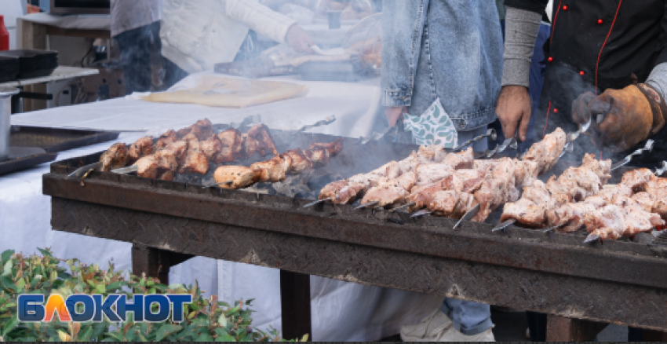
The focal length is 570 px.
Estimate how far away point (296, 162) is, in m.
2.746
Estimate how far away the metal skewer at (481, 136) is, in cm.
306.0
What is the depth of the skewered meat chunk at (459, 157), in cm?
259.4
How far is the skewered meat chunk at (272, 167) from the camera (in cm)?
255.1
